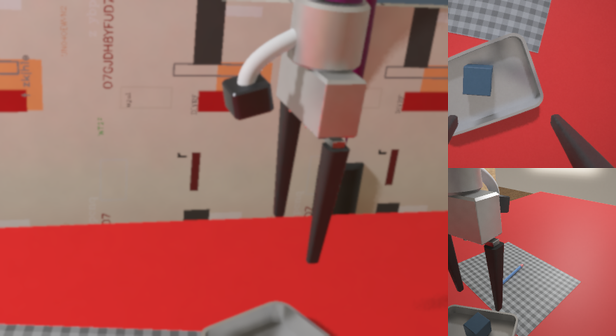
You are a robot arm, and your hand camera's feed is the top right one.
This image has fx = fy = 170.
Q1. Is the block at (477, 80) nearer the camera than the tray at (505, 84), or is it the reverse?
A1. block

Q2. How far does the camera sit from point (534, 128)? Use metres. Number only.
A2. 0.29

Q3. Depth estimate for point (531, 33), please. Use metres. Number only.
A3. 0.26

